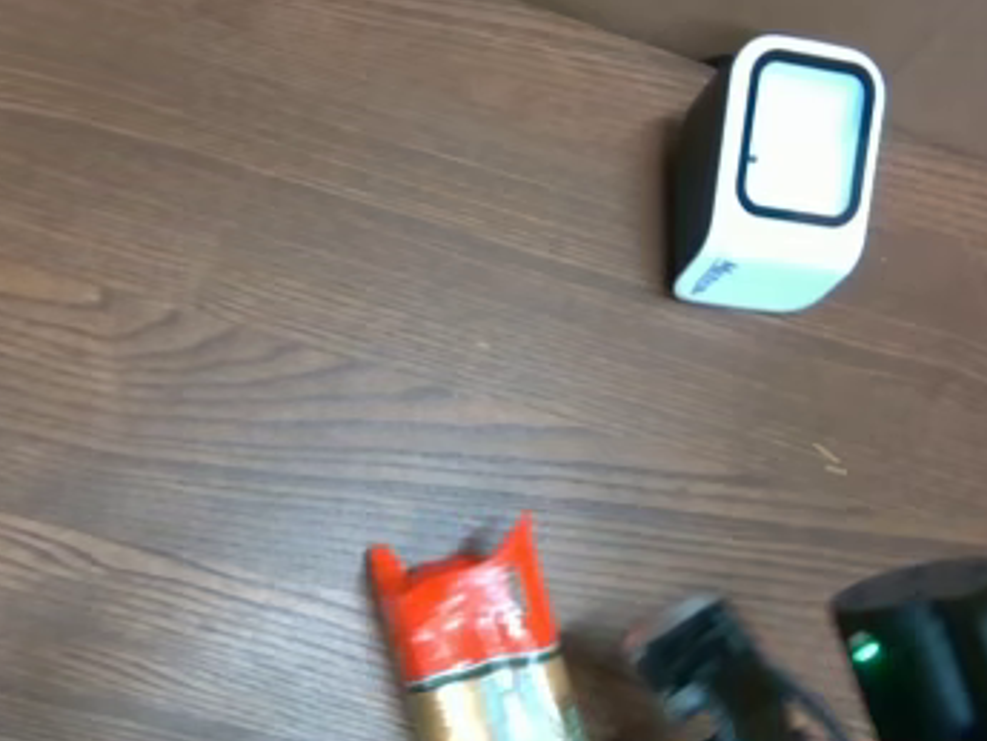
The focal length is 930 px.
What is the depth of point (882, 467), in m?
0.53
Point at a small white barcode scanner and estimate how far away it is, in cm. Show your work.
Position in the image: (782, 121)
Opposite edges: (754, 308), (792, 39)
Apparent size = sqrt((792 - 754)^2 + (308 - 39)^2) = 272 px
Real size: about 13.8 cm
Depth = focal length * real size / apparent size = 930 * 13.8 / 272 = 47.2 cm
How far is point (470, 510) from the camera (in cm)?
47.9
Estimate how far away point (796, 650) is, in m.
0.50
